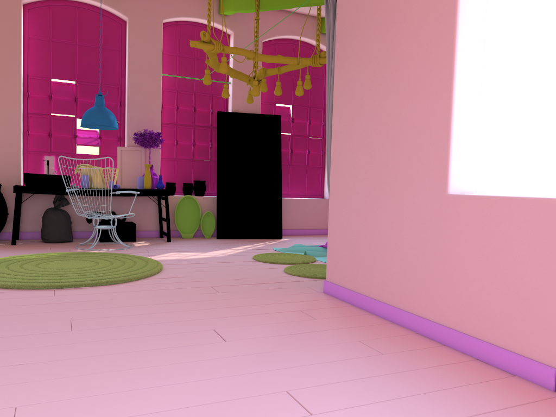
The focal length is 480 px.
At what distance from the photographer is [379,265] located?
3575 mm

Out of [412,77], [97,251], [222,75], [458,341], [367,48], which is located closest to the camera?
[458,341]

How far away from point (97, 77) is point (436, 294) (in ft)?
22.0

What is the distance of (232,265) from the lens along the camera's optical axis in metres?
5.55

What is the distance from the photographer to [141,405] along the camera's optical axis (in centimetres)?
202

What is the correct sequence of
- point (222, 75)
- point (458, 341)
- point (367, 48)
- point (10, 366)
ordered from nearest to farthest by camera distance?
point (10, 366)
point (458, 341)
point (367, 48)
point (222, 75)

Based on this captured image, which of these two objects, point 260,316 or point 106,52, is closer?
point 260,316

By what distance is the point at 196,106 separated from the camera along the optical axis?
8.45 metres

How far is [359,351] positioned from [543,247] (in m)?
1.13

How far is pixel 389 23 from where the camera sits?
349cm

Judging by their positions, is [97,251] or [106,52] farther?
[106,52]

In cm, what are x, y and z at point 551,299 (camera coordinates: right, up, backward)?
(132, -41, -233)

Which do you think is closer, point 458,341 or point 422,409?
point 422,409

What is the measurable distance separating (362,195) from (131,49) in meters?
5.56

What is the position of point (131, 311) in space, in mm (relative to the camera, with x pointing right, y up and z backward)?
(-1057, -703, -3477)

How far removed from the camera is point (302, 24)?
29.4ft

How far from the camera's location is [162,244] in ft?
23.8

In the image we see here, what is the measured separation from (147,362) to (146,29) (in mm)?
6666

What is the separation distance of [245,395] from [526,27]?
2970 mm

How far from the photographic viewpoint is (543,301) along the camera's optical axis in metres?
2.37

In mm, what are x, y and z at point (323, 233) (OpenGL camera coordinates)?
(886, -385, -9412)

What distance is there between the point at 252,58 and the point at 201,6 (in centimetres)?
337

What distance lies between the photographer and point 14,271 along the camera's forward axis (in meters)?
4.57
